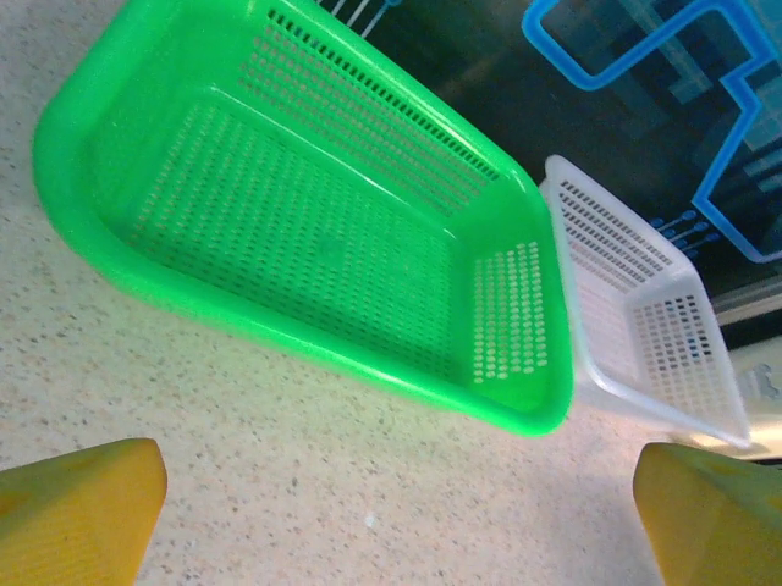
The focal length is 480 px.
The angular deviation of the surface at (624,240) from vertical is 10°.
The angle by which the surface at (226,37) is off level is 81°.
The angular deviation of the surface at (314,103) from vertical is 9°.
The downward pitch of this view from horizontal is 44°.
